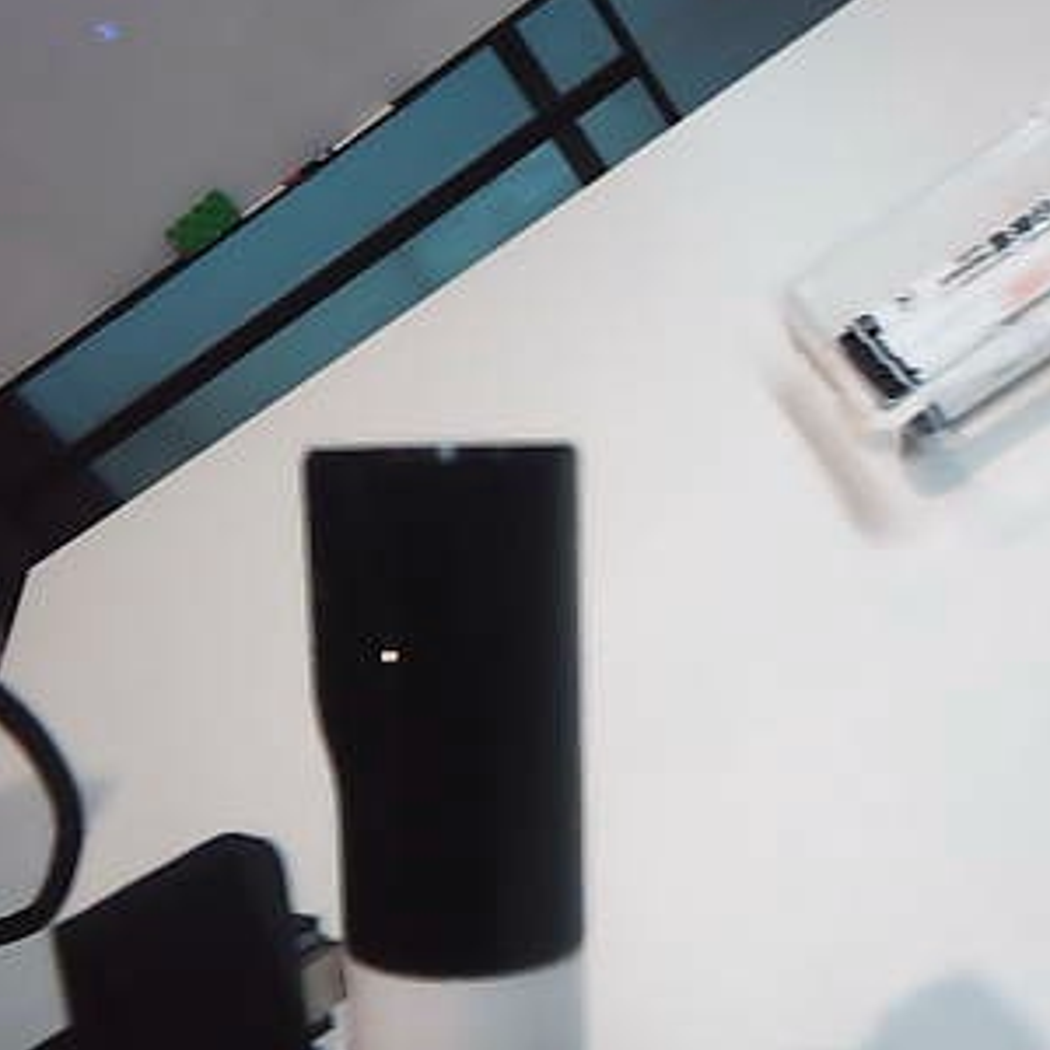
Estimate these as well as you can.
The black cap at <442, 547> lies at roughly 88mm from the camera.
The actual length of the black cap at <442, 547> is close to 30mm.
